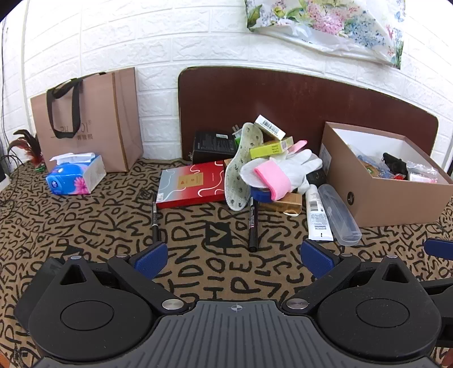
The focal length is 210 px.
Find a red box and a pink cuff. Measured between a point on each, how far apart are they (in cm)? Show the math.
Red box: at (194, 184), depth ≈ 40.7 cm
Pink cuff: at (271, 174), depth ≈ 37.5 cm
Offset in the image plane ≈ 14.5 cm
Depth offset = 40.7 - 37.5 = 3.2 cm
Total distance = √(offset in the image plane² + depth offset²) = √(14.5² + 3.2²) = 14.8 cm
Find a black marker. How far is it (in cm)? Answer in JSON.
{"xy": [254, 205], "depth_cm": 38.4}
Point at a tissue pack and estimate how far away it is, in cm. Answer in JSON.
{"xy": [76, 174], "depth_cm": 37.6}
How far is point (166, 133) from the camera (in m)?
0.556
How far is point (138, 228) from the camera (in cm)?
34.4
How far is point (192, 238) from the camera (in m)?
0.334
